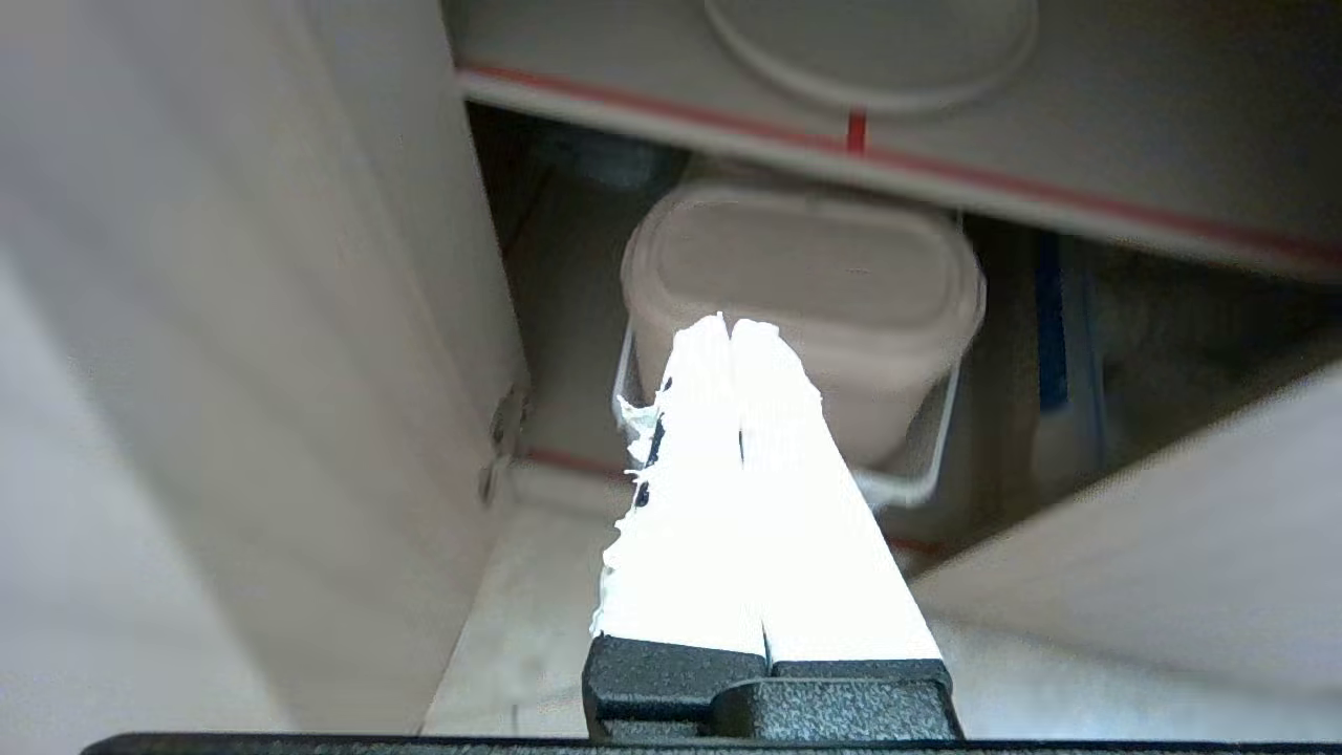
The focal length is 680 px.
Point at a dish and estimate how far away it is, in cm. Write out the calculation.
Pixel: (870, 52)
Edge pixels: (742, 59), (1025, 59)
Span in the image = 1025 - 742 = 283 px
Actual span ≈ 16.0 cm
Distance = focal length × actual span / span in the image = 680 × 16.0 / 283 = 38.4 cm
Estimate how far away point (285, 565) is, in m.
0.325
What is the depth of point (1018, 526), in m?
0.460
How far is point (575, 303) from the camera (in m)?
0.792
